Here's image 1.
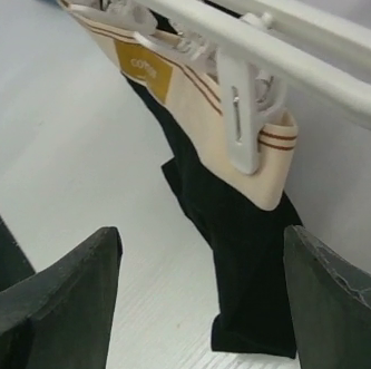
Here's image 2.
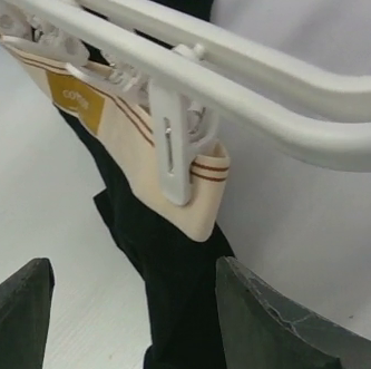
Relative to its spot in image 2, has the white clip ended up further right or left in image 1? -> Right
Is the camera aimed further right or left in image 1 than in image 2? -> Left
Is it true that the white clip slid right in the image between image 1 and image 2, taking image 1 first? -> No
